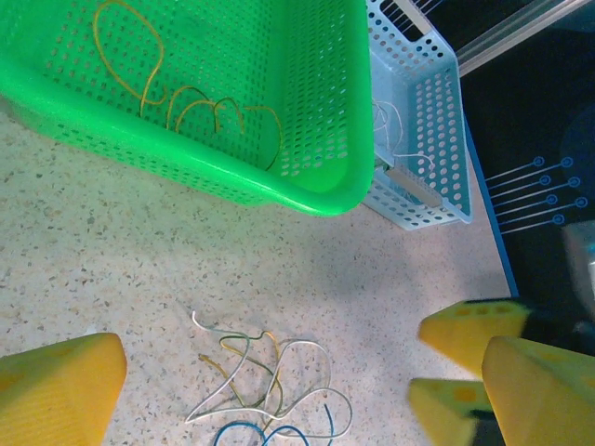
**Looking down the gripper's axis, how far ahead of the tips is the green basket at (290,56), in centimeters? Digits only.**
35.5

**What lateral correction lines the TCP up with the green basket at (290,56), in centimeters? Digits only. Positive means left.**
+1.5

